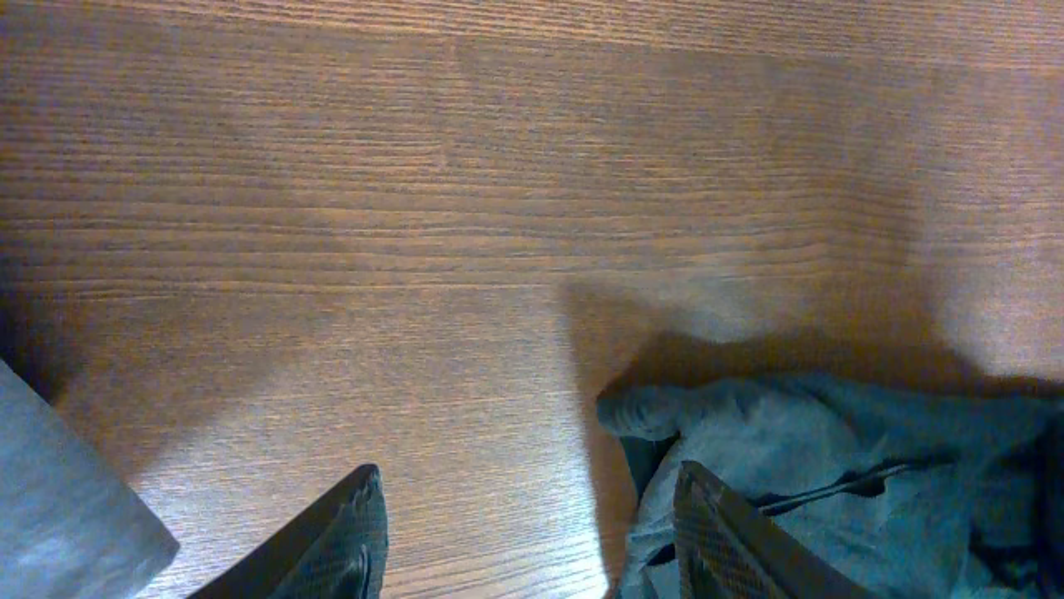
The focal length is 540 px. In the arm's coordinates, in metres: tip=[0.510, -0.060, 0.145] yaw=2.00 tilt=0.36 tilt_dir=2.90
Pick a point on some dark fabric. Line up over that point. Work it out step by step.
Dark fabric: pixel (888, 465)
Spot straight below the gripper: (454, 318)
Gap right in the image ≈ 0.229 m
Gap up in the image ≈ -0.086 m
Image right, in the arm's axes = (cos(yaw), sin(yaw)) = (cos(2.00), sin(2.00)) = (-0.416, 0.909)
Image up, in the arm's axes = (-sin(yaw), cos(yaw)) = (-0.909, -0.416)
Move = gap right * image right + gap up * image up = 0.229 * (-0.416, 0.909) + (-0.086) * (-0.909, -0.416) = (-0.017, 0.244) m
New position = tip + move = (0.510, -0.060) + (-0.017, 0.244) = (0.493, 0.184) m
Distance to move = sqrt((-0.017)^2 + 0.244^2) = 0.245 m
Lined up before the move (within 0.02 m)? 0.245 >= 0.02, so no
